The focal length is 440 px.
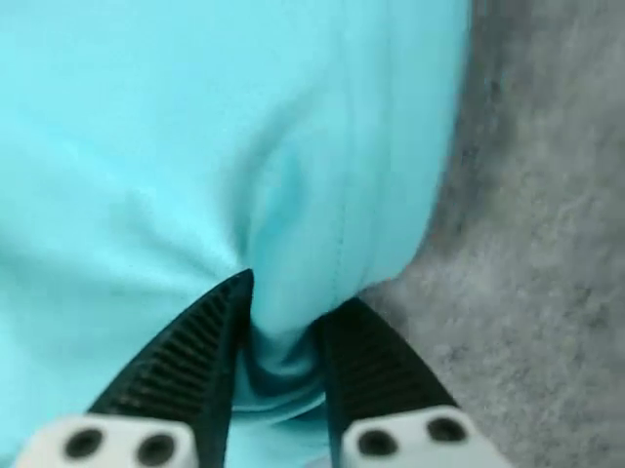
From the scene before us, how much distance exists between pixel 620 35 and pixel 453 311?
83 millimetres

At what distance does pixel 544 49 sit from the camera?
109 mm

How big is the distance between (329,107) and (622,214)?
0.085m

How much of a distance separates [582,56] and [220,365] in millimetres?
113

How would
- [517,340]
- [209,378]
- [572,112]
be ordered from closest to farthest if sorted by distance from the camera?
[209,378], [572,112], [517,340]

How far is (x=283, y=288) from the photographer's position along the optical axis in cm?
12.3

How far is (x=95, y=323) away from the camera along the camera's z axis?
0.146 metres

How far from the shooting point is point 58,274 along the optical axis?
14.2 centimetres

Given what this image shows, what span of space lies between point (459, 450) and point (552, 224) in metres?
0.076

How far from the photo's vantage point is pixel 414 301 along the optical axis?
134 mm

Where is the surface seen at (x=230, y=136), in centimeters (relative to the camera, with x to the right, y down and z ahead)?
(-2.1, -2.6, 12.4)

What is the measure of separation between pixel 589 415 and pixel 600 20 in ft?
0.390

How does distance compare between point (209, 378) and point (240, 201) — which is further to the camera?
point (240, 201)

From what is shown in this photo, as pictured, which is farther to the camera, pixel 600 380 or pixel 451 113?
pixel 600 380

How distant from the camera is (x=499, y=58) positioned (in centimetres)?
11.0

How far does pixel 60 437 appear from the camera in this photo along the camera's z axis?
0.238 feet

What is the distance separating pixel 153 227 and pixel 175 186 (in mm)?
15

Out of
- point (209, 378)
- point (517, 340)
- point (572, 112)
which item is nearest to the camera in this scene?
point (209, 378)

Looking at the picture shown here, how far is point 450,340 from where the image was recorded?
0.452 ft

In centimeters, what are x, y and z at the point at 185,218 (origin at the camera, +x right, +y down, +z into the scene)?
(-3.6, -0.3, 13.2)

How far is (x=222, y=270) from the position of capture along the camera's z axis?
0.135 m

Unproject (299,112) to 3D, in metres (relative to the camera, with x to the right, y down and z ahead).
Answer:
(-0.002, -0.031, 0.120)
